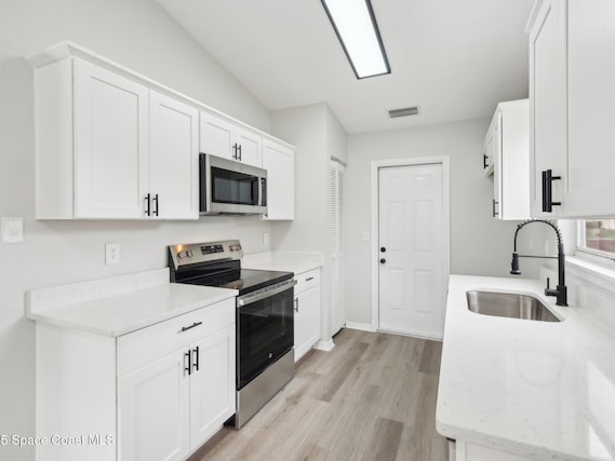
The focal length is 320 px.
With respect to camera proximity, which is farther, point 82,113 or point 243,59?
point 243,59

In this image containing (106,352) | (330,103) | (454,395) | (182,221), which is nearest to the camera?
(454,395)

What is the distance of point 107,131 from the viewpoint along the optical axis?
1691mm

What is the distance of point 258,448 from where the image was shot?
6.44ft

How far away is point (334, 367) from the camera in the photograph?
305 centimetres

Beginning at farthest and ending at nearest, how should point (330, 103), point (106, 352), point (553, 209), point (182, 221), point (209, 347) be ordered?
point (330, 103)
point (182, 221)
point (209, 347)
point (106, 352)
point (553, 209)

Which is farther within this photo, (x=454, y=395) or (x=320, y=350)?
(x=320, y=350)

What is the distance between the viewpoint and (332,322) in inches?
145

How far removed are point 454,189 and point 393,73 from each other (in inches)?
58.4

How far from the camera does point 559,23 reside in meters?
1.05

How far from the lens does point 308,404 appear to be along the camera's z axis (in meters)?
2.44

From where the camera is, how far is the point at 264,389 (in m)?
2.40

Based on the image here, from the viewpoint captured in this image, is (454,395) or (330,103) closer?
(454,395)

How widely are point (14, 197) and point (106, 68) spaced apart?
31.0 inches

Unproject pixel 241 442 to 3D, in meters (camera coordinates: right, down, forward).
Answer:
(-0.41, 1.34, 2.02)

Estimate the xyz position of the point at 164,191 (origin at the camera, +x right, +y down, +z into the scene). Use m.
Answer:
(-0.90, -0.24, 2.03)

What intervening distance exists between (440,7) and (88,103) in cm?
224

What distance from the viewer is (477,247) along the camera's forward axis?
3.51m

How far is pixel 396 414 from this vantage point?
2314mm

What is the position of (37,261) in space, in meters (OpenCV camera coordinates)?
(-1.37, 0.16, 1.65)

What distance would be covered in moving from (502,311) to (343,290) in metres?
2.06

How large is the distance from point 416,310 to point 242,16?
3.45 m

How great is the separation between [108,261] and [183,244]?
0.57 metres
